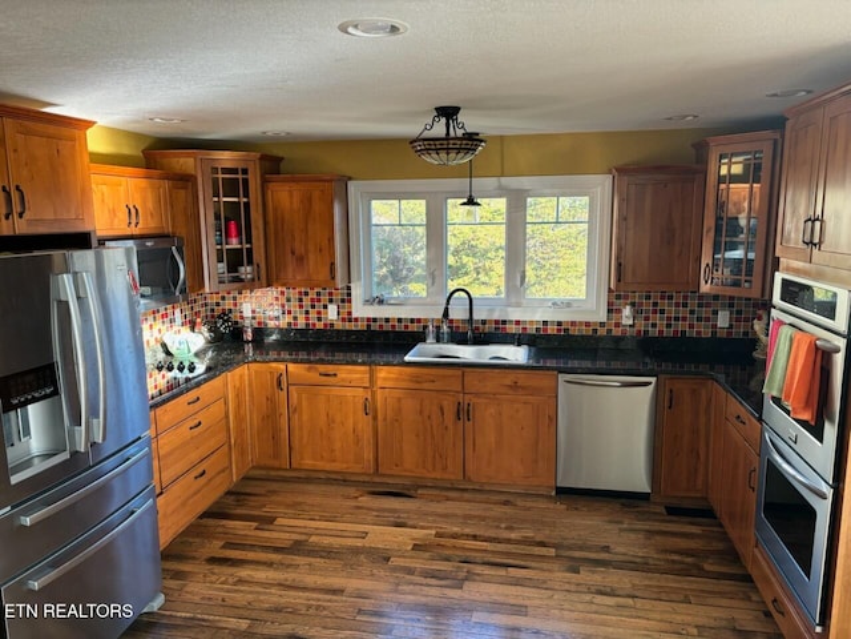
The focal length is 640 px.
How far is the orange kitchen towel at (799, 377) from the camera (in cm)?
228.1
